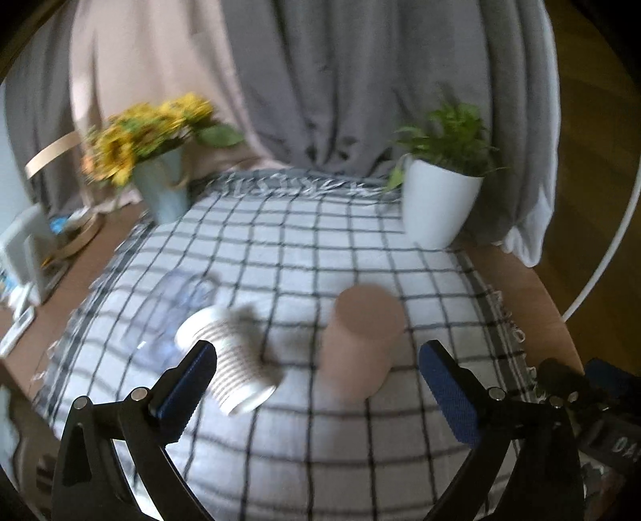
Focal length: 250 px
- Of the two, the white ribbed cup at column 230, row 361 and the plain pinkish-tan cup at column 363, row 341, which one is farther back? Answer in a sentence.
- Measured from the camera, the farther of the white ribbed cup at column 230, row 361 and the plain pinkish-tan cup at column 363, row 341 is the white ribbed cup.
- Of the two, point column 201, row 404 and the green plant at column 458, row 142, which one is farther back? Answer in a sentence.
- Measured from the camera, the farther of point column 201, row 404 and the green plant at column 458, row 142 is the green plant at column 458, row 142.
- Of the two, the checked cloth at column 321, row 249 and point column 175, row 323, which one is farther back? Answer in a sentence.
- Measured from the camera, the farther of the checked cloth at column 321, row 249 and point column 175, row 323 is the checked cloth at column 321, row 249.
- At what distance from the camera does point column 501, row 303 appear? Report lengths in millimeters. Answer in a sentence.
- The distance from the camera to point column 501, row 303 is 317 mm.
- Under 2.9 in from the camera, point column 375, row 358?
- No
